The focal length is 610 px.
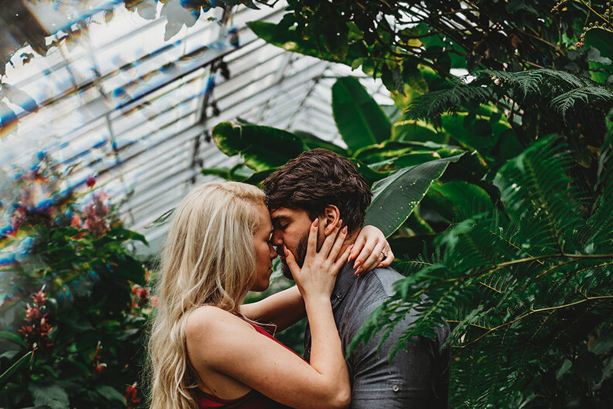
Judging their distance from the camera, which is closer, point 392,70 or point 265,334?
point 265,334

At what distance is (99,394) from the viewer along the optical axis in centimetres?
282

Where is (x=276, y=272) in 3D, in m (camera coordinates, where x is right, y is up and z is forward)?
(-0.14, -0.33, 2.92)

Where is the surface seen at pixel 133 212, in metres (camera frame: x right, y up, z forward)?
(-2.74, -0.14, 9.72)

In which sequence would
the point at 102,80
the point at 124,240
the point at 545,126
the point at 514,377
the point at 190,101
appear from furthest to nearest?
the point at 190,101 > the point at 102,80 > the point at 124,240 > the point at 545,126 > the point at 514,377

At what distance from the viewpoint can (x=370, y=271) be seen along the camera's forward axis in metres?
1.38

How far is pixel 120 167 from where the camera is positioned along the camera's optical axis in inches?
301

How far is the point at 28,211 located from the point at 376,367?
90.2 inches

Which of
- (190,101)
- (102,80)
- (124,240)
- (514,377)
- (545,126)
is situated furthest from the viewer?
(190,101)

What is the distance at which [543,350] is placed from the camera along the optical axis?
1.26 m

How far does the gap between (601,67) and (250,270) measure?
1.55m

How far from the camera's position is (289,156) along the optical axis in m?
3.13

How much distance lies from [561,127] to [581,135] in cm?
7

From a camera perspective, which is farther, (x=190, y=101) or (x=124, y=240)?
(x=190, y=101)

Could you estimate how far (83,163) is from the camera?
5960 millimetres

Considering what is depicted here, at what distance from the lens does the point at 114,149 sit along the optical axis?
720 cm

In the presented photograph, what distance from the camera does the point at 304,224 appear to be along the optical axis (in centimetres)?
141

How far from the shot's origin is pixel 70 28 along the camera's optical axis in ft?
7.50

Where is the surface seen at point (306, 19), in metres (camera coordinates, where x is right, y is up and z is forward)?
(0.00, 0.70, 2.36)

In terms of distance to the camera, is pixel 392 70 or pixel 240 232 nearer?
pixel 240 232

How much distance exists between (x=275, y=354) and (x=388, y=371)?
236 millimetres

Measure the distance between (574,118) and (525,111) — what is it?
0.15m

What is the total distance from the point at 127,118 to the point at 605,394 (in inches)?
240
